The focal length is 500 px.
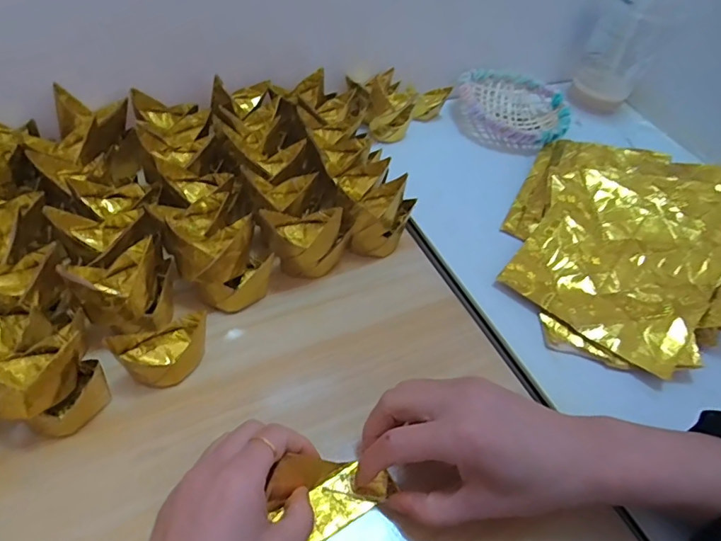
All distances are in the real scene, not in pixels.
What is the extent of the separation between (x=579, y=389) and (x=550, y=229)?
144 mm

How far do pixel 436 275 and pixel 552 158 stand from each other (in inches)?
7.72

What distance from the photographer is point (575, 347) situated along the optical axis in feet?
1.225

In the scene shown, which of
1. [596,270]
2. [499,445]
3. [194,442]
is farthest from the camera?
[596,270]

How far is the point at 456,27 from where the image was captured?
0.722 meters

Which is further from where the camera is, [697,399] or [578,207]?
[578,207]

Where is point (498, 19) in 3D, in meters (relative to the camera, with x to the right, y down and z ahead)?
(0.186, -0.339, 0.675)

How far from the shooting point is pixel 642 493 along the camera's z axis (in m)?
0.259

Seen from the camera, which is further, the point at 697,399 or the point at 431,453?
the point at 697,399

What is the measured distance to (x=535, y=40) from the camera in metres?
0.652

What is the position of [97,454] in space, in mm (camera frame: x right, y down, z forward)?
(-157, 110, 290)

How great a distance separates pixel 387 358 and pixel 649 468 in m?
0.173

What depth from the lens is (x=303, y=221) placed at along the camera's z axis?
373 millimetres

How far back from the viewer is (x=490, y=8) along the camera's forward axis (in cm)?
67.5

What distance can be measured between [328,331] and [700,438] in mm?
239

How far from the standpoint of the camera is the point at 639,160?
1.590 ft

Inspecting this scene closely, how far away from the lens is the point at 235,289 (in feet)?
1.159

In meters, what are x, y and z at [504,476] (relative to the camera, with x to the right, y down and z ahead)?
(0.072, 0.104, 0.253)

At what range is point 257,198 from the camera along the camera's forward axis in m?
0.370

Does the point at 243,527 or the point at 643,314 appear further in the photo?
the point at 643,314

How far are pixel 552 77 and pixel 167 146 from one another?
1.704 ft

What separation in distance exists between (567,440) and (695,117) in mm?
524

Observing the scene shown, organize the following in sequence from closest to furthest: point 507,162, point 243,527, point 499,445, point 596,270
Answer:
1. point 243,527
2. point 499,445
3. point 596,270
4. point 507,162
